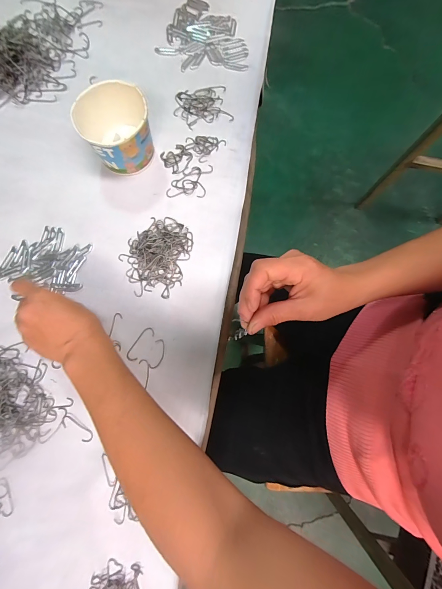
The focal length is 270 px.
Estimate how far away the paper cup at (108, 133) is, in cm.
36.9
